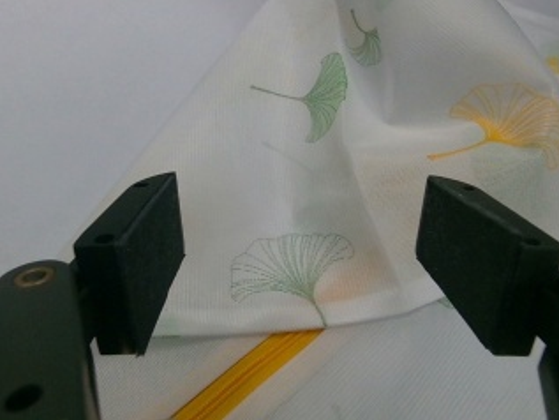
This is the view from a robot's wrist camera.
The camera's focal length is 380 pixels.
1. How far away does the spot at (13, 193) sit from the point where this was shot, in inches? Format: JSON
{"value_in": 7.7}
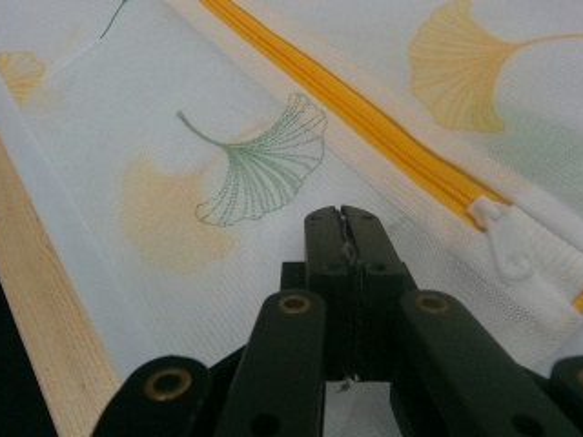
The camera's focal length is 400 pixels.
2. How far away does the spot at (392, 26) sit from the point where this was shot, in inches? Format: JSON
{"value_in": 5.5}
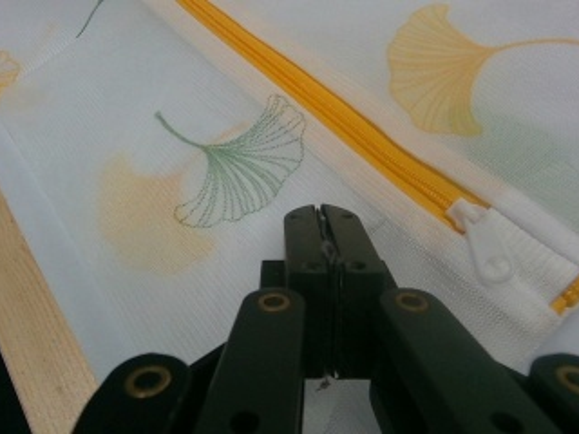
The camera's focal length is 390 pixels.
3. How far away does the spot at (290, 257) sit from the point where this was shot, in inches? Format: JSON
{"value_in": 3.1}
